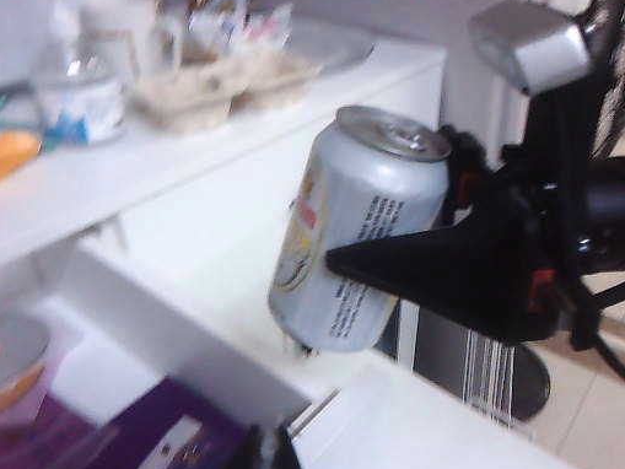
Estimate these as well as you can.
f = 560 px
Depth to the pump bottle at (86, 111), please. In centimeters, please. Tell me briefly. -> I'd say 54.9 cm.
I need to know which is nearer the camera, the purple packet at (159, 447) or the spot at (341, 236). Tell me briefly. -> Going with the spot at (341, 236).
Is the spot at (421, 161) farther from the camera than the spot at (113, 373)? True or false? -> false
What is the distance between the purple packet at (159, 447) and the pump bottle at (86, 111), measured point to point (centimeters)? Tell me briefly. -> Somewhere around 32.5 cm.
Let me check the distance from the spot at (233, 149) to the spot at (421, 161). In centimeters, please. Tell me briefly. -> It's about 38.8 cm.
Please determine whether the spot at (21, 241) is closer to the camera than the spot at (113, 361). True or false? -> true
Give me the range from the camera to the spot at (233, 149). In centimeters, please. Tell me briefly. -> It's about 59.4 cm away.
